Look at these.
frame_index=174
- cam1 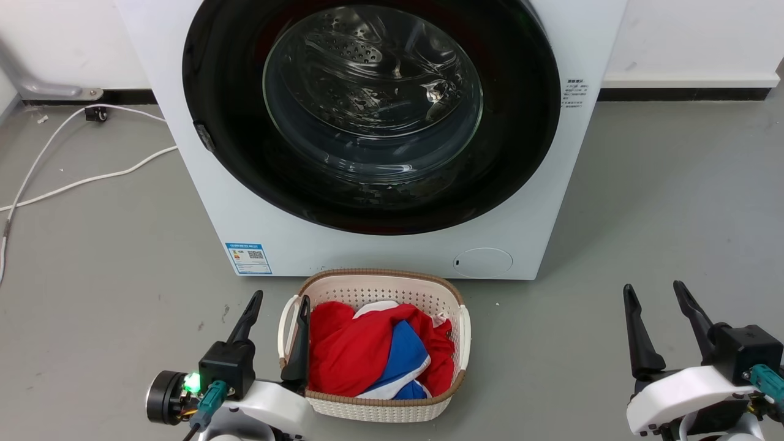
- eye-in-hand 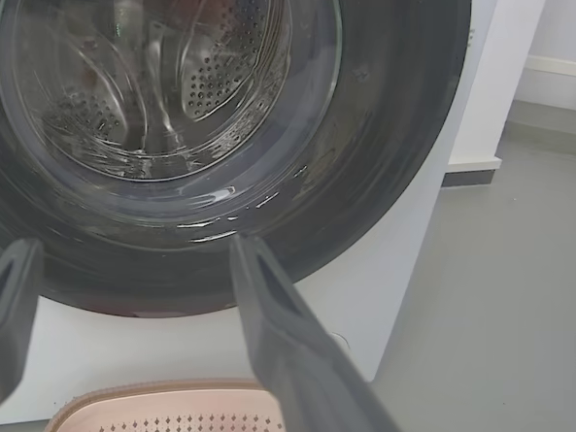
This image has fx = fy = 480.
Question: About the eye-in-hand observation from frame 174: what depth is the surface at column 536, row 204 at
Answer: 1.35 metres.

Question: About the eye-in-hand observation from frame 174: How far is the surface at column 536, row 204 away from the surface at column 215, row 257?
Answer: 1.10 metres.

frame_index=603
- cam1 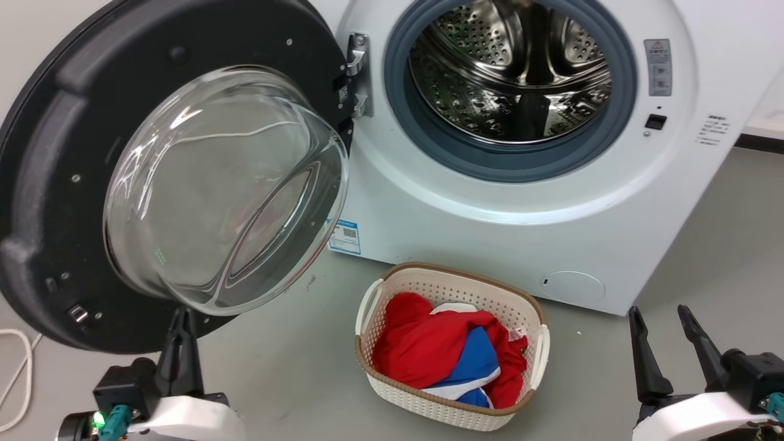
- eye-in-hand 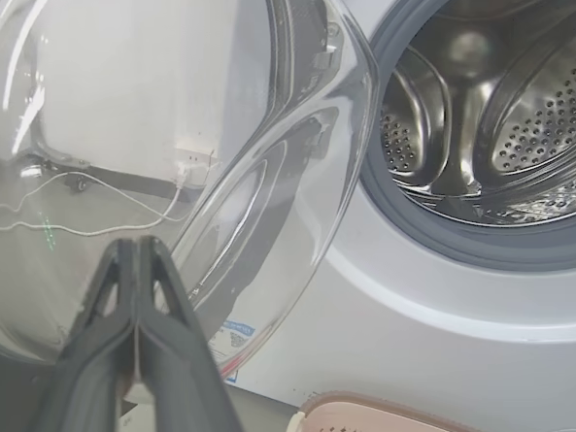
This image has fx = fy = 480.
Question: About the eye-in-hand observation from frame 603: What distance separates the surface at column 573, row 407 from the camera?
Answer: 0.63 metres.

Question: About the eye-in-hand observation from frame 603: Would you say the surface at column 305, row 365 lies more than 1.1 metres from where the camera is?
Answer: No.

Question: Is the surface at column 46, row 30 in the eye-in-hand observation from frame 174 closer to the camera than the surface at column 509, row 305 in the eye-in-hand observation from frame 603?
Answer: Yes.

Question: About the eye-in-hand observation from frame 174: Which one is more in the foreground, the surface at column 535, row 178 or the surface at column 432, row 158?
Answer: The surface at column 432, row 158.

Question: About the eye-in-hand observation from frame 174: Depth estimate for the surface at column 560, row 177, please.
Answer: 1.50 metres.

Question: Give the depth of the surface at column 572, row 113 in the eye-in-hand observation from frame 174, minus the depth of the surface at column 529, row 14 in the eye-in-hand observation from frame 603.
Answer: 1.06 metres.

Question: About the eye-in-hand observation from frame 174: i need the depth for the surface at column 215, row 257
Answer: 0.48 metres.

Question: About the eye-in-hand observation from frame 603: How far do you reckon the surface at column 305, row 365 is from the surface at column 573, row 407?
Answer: 0.30 metres.

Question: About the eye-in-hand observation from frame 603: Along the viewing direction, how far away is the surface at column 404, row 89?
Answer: 0.87 metres.

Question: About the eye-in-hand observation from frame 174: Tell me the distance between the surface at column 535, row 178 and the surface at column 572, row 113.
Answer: 0.53 metres.

